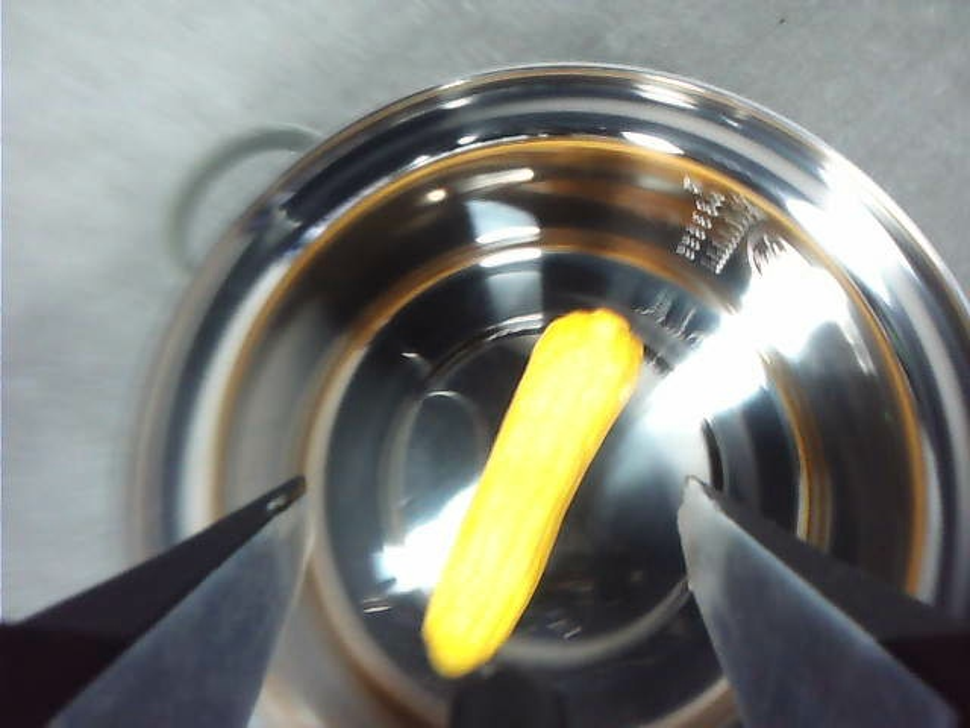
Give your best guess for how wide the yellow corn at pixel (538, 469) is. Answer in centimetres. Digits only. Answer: 3.2
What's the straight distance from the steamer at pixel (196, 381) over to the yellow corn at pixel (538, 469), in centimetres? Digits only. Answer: 11.0
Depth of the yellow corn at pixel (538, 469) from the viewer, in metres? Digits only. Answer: 0.230
